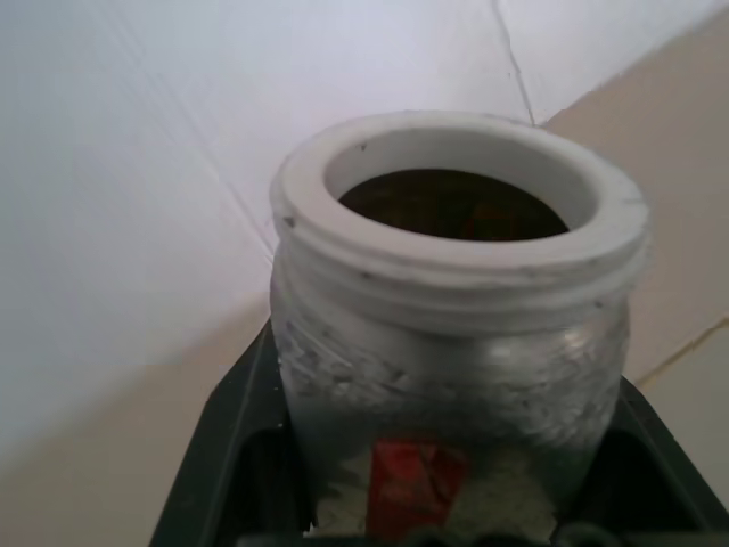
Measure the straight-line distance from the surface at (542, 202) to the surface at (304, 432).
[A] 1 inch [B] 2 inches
[B]
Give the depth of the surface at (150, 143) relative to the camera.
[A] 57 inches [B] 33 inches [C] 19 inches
[C]
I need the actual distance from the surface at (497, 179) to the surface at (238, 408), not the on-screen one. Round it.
2 inches.
